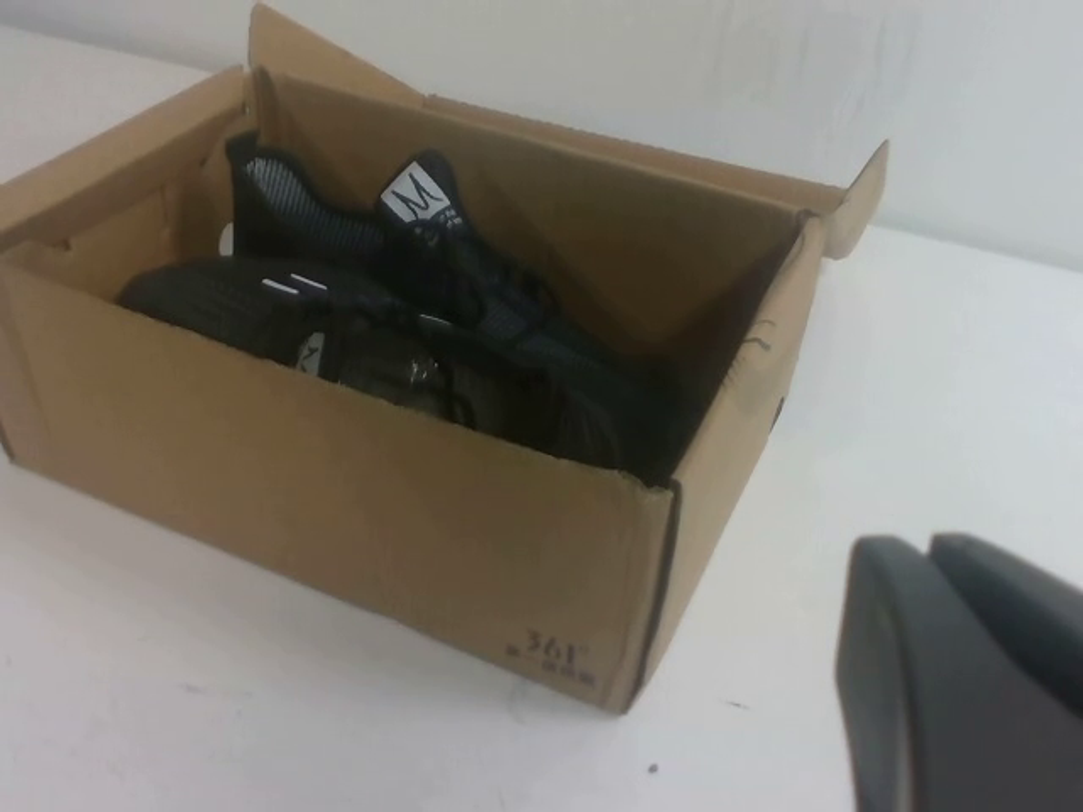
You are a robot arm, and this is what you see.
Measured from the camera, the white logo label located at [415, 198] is 48 cm away.
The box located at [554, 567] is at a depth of 36 cm.
